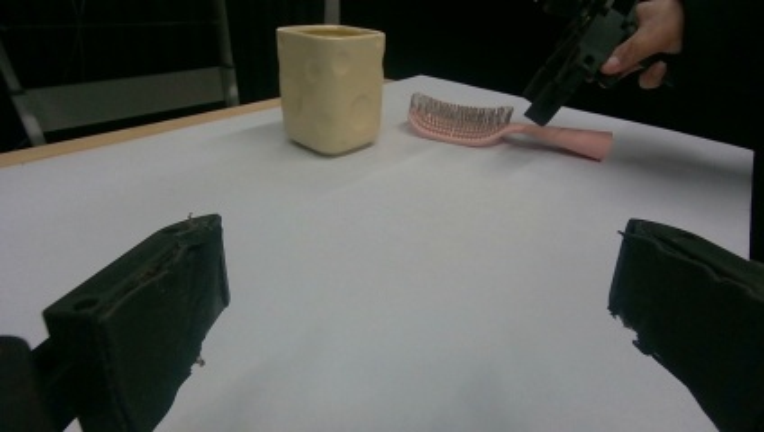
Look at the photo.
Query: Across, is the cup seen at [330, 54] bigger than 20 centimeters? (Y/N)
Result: N
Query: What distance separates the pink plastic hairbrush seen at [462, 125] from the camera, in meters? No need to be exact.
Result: 0.45 meters
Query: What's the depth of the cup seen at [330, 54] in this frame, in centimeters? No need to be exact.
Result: 33 centimeters
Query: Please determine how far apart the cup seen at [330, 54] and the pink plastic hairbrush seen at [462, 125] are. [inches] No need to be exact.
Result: 7 inches
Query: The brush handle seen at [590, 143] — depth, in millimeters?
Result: 418 millimeters
